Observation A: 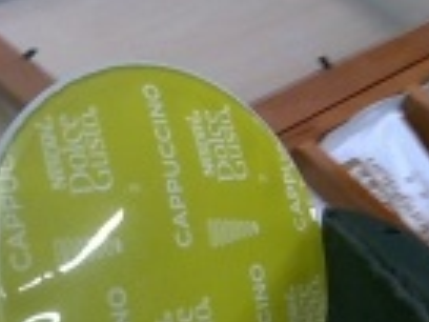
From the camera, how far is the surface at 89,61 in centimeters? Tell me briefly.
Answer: Looks like 32.6 cm.
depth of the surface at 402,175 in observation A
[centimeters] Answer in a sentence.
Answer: It's roughly 27.4 cm from the lens.
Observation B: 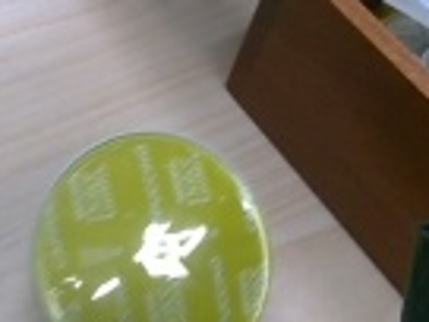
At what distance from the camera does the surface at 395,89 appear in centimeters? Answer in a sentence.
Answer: I'd estimate 16.8 cm.
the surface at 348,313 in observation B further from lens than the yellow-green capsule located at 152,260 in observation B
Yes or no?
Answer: yes
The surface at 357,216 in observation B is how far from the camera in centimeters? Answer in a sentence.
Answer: The depth is 19.3 cm.
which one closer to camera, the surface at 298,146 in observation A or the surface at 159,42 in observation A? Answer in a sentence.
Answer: The surface at 298,146 in observation A is nearer.
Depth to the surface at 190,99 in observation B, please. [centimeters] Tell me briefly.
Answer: Estimated at 21.1 cm.
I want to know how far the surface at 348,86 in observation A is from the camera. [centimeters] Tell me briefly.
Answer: Estimated at 28.4 cm.
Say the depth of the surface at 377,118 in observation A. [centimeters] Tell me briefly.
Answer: Close to 28.1 cm.
